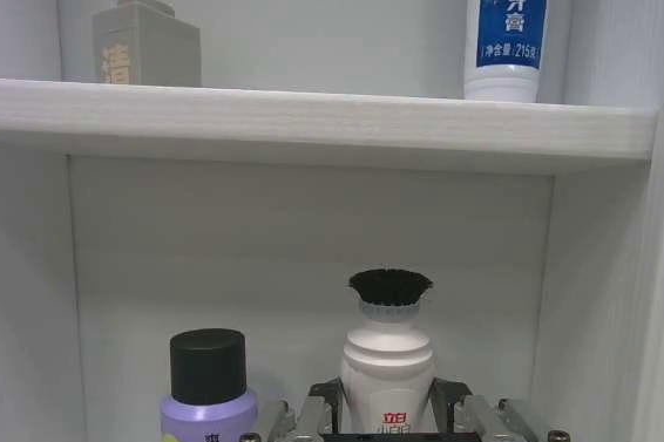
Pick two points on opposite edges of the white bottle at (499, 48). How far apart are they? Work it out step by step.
True size: about 3.3 cm
Edge pixels: (467, 47), (543, 51)
Apparent size = sqrt((543 - 467)^2 + (51 - 47)^2) = 76 px
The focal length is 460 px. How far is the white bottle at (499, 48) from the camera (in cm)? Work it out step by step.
Distance from the camera = focal length * true size / apparent size = 460 * 3.3 / 76 = 20.0 cm
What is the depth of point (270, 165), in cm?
24.5
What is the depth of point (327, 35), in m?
0.234
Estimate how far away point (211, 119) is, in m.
0.165
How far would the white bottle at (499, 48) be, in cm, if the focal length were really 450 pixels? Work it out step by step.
Distance from the camera = focal length * true size / apparent size = 450 * 3.3 / 76 = 19.5 cm
